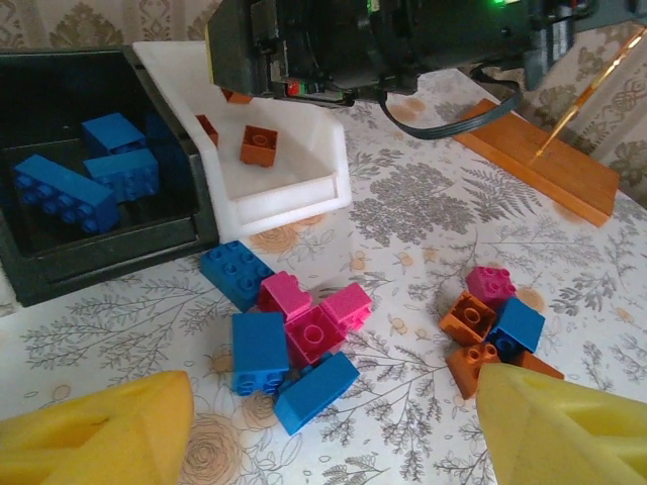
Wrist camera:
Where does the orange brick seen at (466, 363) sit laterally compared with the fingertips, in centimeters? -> 10 to the right
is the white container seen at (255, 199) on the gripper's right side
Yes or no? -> no
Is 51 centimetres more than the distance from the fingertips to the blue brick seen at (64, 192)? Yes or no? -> yes
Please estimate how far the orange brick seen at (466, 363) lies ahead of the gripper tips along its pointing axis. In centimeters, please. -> 14
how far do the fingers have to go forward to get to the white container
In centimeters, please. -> 21
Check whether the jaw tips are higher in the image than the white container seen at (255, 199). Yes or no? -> no
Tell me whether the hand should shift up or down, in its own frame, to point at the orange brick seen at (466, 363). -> down
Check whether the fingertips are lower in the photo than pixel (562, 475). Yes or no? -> no
